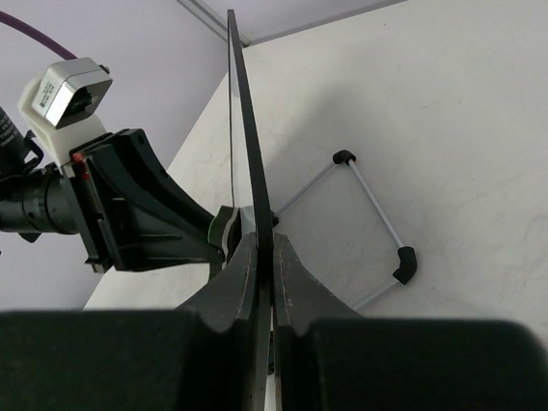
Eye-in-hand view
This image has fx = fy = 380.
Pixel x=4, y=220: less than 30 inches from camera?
Yes

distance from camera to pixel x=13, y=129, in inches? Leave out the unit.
11.4

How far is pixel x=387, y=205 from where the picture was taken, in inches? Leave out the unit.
11.9

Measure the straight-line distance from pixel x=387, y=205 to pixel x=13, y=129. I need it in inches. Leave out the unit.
11.9

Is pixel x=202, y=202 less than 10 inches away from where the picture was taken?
No

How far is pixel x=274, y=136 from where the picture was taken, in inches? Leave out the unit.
19.7

